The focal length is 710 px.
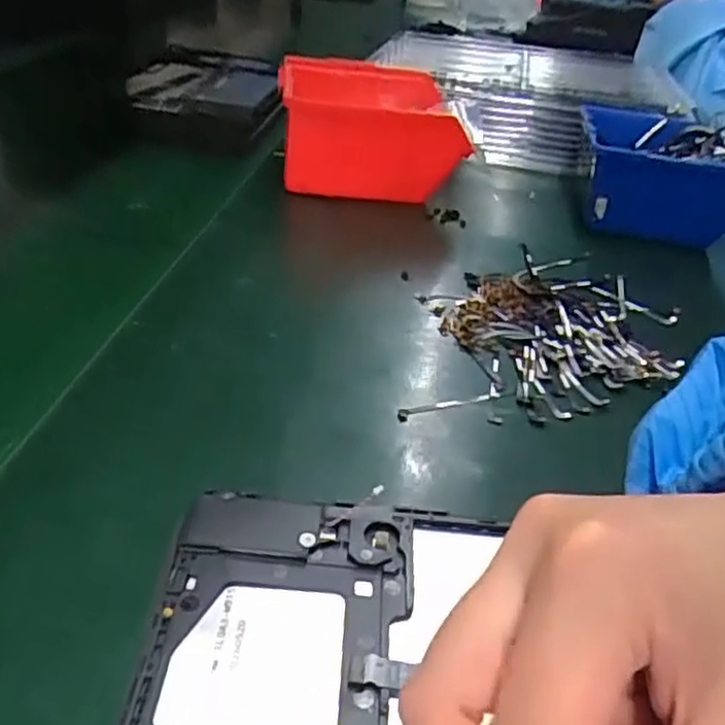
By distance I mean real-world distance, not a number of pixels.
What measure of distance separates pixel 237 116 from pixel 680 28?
501mm

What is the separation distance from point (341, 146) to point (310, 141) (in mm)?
21

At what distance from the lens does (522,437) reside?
0.994 feet

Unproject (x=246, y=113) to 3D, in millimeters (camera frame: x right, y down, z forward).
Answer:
(-94, -202, 581)

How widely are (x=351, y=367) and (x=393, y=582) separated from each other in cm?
15.2

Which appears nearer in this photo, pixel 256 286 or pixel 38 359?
pixel 256 286

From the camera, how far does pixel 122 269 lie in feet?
3.927

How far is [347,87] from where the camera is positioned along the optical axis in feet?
1.840

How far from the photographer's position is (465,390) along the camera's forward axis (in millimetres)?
326

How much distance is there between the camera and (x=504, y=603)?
0.147 m

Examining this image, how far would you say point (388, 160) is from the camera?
479 millimetres

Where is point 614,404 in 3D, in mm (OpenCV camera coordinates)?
(115, 19, 325)

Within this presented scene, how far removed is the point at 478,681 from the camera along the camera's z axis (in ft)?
0.467

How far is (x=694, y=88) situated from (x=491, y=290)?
0.536 meters

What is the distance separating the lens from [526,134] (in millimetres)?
565

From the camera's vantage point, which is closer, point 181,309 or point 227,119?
point 181,309

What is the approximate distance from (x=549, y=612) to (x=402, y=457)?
0.506 ft

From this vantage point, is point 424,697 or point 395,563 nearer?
point 424,697

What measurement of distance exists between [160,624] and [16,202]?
3.516ft

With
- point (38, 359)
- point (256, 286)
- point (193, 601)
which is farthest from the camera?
point (38, 359)

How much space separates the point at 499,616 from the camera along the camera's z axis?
0.146m

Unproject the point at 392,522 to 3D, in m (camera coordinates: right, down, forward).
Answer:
(0.009, 0.049, 0.219)

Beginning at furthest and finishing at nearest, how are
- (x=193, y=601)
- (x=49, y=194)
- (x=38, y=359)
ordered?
(x=38, y=359) → (x=49, y=194) → (x=193, y=601)
